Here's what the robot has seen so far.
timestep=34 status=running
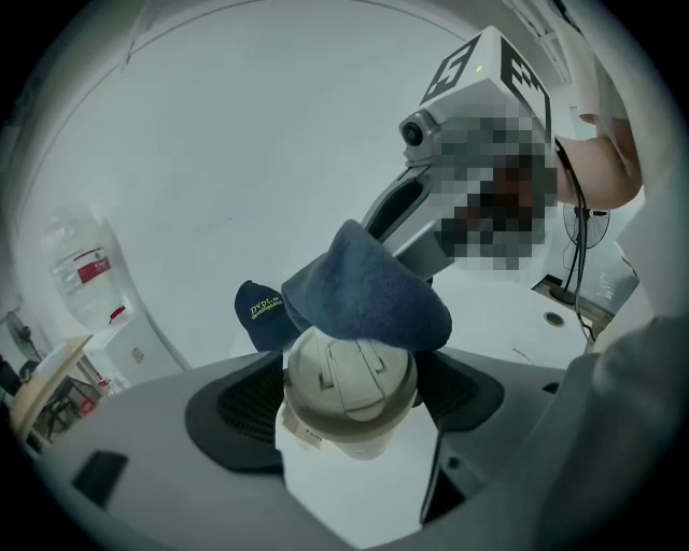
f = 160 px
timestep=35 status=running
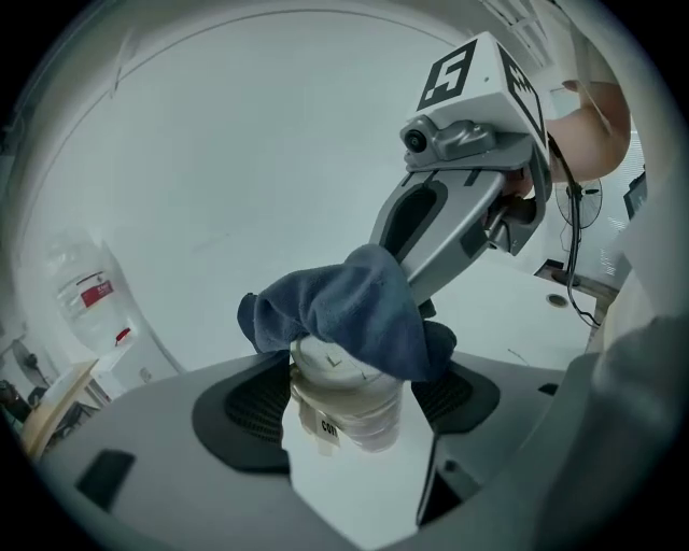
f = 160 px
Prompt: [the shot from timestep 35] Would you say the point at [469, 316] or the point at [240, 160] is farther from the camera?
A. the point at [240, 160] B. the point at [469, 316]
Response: B

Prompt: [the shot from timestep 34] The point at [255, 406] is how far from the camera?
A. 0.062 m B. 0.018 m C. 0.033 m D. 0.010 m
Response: A

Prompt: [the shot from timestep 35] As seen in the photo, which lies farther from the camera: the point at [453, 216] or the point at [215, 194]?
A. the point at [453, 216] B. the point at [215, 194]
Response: B

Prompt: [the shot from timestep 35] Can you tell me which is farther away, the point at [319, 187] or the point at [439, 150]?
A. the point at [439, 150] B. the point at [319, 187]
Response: B

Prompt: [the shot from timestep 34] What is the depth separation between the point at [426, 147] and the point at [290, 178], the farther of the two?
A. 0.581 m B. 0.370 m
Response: B

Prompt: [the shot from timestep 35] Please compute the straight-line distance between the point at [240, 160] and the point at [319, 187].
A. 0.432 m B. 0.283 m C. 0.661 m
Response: B

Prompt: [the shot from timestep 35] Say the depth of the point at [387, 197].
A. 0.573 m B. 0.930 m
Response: A

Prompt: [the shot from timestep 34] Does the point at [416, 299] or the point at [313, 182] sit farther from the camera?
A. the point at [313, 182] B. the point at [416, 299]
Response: A

